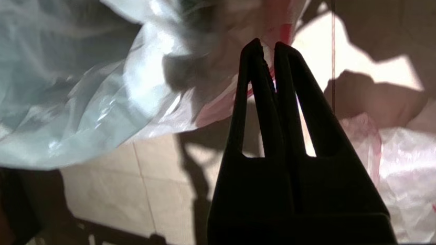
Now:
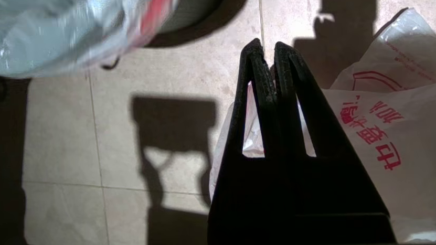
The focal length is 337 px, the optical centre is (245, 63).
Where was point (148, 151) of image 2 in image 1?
[190, 148]
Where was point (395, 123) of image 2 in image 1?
out of view
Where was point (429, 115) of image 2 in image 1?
out of view
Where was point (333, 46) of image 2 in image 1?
[429, 54]
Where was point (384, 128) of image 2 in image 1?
out of view
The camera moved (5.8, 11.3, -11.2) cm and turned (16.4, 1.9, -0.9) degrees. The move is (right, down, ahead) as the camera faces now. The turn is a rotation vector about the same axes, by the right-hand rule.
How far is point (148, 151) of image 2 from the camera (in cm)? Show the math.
In image 1: (190, 148)
Lens distortion: small
Corrected for the turn = (190, 148) rotated by (-16.4, -1.9, 0.9) degrees = (168, 262)
Disparity in y = 262 - 151 = 111 px
Pixels from centre = 262 - 63 = 199 px
Depth = (focal length · move down - pixels from centre · move ahead) / disparity = (337 · 11.3 - 199 · (-11.2)) / 111 = (3808.1 - (-2228.8)) / 111 = 6036.9 / 111 = 54.4 cm
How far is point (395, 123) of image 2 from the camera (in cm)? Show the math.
In image 1: out of view, so can't triangulate
Depth ≈ 30.9 cm
